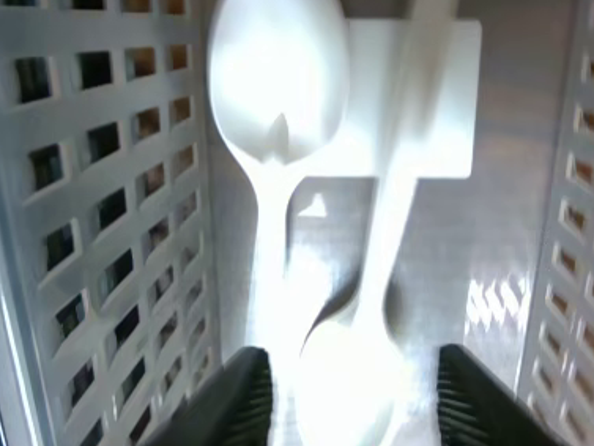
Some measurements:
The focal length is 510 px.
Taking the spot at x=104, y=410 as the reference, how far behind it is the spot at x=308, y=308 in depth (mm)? 67 millimetres
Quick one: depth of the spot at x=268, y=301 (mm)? 174 millimetres
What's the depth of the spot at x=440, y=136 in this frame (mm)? 150 millimetres
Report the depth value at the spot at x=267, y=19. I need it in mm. 131 millimetres
